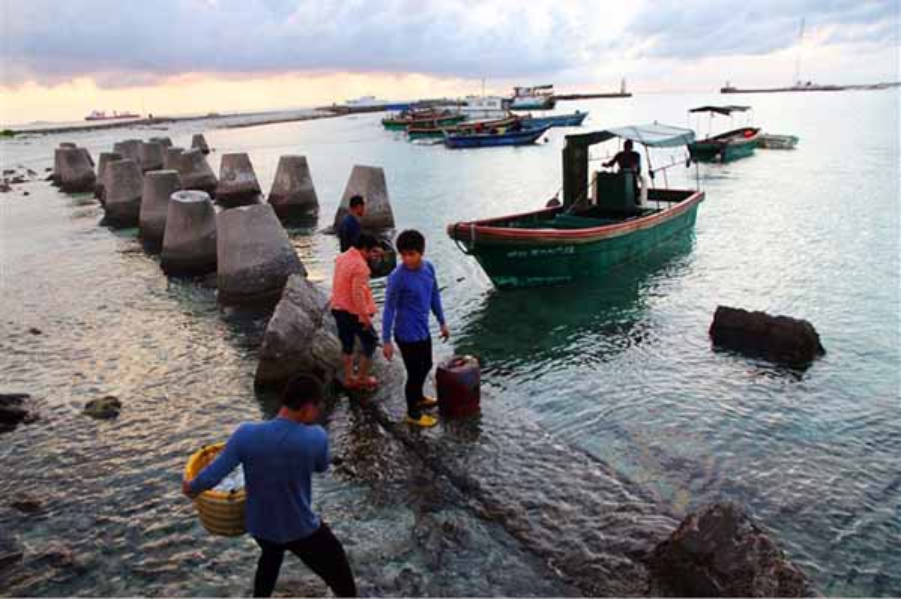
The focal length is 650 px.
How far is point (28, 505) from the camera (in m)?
6.059
